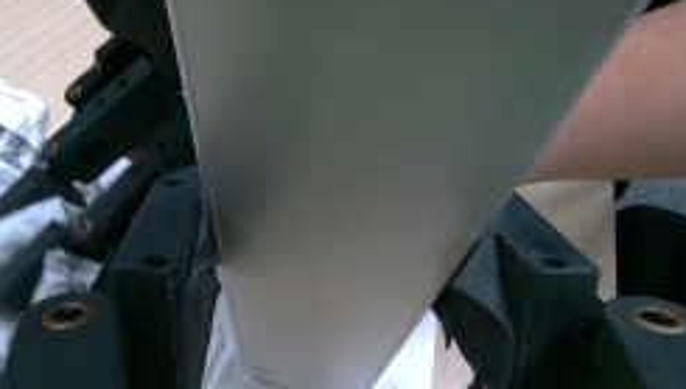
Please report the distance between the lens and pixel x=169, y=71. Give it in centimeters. 17.7
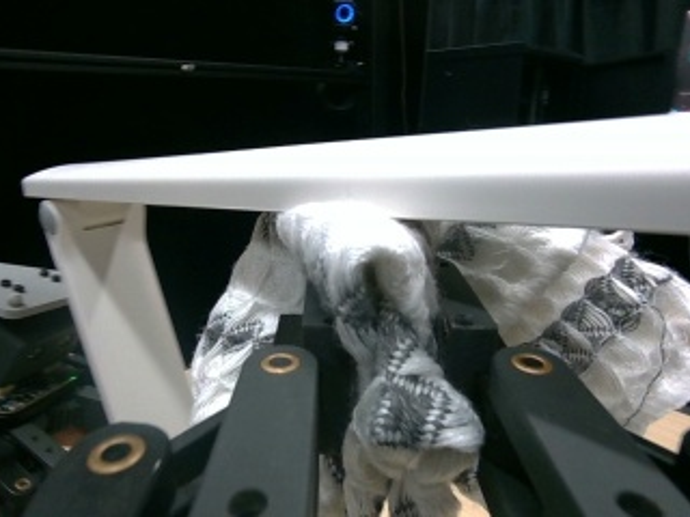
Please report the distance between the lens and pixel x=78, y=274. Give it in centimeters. 18.9
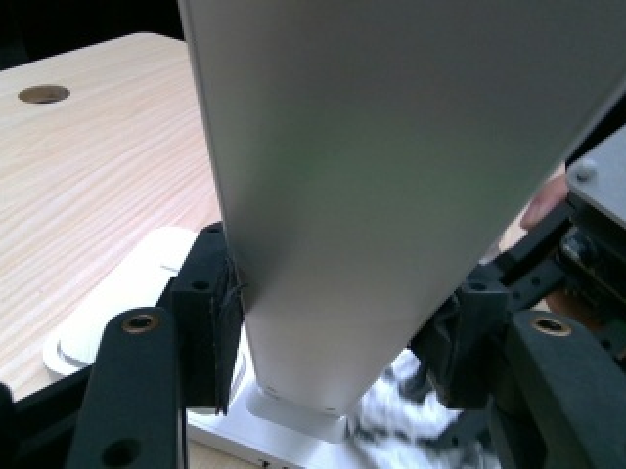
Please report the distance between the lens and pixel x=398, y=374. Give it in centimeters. 19.3
